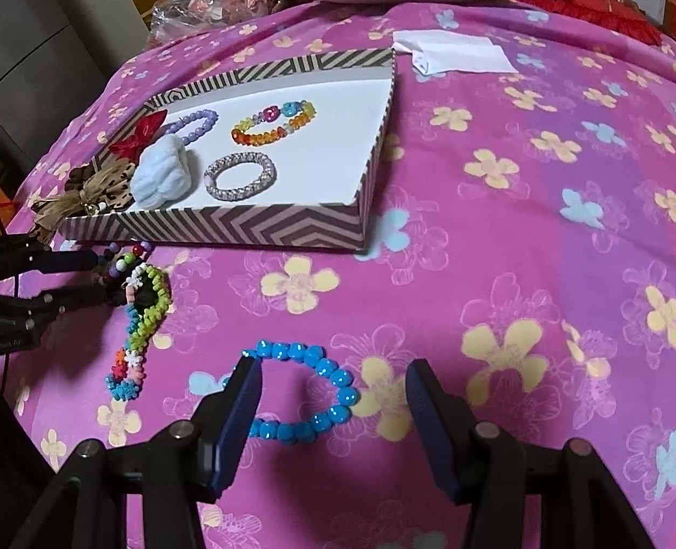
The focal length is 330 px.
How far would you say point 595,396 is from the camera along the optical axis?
120mm

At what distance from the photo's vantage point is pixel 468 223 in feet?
0.617

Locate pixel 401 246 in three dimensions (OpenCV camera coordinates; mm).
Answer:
(37, -17, 190)

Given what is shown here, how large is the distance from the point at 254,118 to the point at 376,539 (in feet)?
1.117

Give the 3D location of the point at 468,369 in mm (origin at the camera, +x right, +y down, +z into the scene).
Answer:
(63, 45, 146)

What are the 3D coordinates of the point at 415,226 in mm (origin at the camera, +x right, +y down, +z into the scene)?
(47, -29, 196)

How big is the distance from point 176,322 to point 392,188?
16.8 centimetres

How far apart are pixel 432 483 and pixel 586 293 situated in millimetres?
131

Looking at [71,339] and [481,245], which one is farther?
[71,339]

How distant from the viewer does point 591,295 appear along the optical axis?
0.147 m

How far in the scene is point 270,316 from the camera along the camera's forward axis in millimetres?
185

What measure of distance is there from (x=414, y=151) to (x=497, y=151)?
65 mm

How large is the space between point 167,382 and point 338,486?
0.119m

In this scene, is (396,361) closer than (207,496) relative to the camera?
No

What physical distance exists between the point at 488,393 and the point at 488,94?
0.871 feet

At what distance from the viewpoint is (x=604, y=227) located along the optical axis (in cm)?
16.5

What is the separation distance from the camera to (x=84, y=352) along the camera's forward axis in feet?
0.668

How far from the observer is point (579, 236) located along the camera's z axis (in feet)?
0.545

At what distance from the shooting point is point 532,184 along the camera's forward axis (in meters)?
0.194

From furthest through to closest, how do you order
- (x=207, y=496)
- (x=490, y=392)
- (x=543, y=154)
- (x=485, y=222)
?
(x=543, y=154), (x=485, y=222), (x=490, y=392), (x=207, y=496)

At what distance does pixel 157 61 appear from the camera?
2.004 feet

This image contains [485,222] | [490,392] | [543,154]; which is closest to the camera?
[490,392]

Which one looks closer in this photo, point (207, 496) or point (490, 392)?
point (207, 496)
